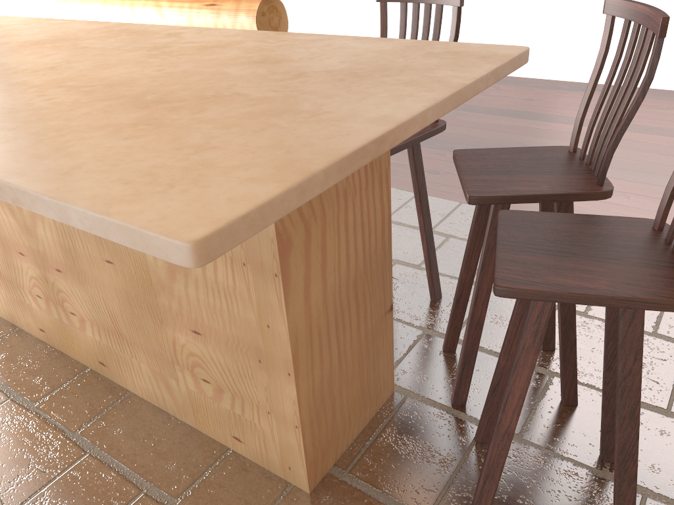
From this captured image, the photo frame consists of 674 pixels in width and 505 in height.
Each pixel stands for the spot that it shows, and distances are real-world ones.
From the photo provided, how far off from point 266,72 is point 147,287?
0.82m

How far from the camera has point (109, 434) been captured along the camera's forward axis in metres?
2.12

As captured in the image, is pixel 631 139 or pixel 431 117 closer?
pixel 431 117

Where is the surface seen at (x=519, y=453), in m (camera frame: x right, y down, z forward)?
(0.61, 0.67, 1.94)

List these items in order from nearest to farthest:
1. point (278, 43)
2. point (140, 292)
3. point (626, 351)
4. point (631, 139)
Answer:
point (626, 351) → point (278, 43) → point (140, 292) → point (631, 139)

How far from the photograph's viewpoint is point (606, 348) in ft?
5.35

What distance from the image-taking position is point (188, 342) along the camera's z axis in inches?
73.4

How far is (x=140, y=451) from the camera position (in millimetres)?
2045

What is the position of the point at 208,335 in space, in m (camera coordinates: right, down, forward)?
(-0.39, 0.25, 1.77)

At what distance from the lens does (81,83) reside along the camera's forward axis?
1466 millimetres

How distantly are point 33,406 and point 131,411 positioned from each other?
0.41 meters

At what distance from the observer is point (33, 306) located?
98.9 inches

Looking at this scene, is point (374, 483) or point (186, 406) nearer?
point (374, 483)

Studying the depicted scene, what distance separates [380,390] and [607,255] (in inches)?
39.9

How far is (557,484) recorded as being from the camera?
1.83 metres

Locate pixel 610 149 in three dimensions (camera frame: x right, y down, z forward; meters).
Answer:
(0.77, -0.29, 1.64)

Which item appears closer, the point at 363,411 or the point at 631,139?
the point at 363,411

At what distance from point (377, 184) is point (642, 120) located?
389 cm

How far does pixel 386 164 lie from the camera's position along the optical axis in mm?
1741

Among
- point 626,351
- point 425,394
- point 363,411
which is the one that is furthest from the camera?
point 425,394

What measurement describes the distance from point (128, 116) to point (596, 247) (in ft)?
3.60

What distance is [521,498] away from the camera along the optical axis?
1792 mm

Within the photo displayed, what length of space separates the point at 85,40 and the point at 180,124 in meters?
1.22
